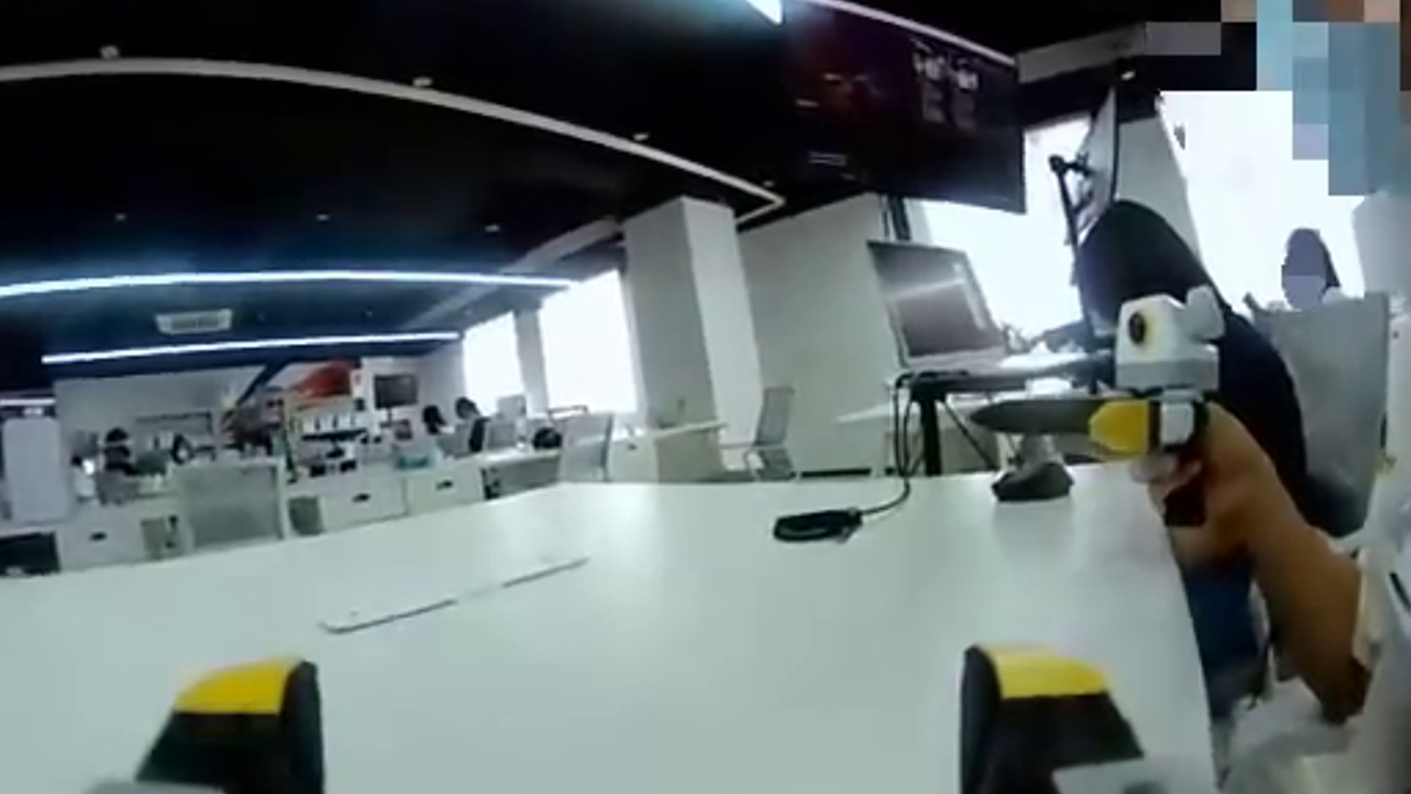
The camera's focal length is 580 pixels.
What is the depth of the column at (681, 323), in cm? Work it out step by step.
Physical span ≈ 103.3 cm
Edges: (631, 331), (751, 314)
Apparent span = sqrt((751 - 631)^2 + (331 - 314)^2) = 121 px
Depth = focal length * physical span / apparent span = 580 * 103.3 / 121 = 495.2 cm
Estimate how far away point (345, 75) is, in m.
2.356
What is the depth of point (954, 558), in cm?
41.1
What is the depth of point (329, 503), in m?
2.156
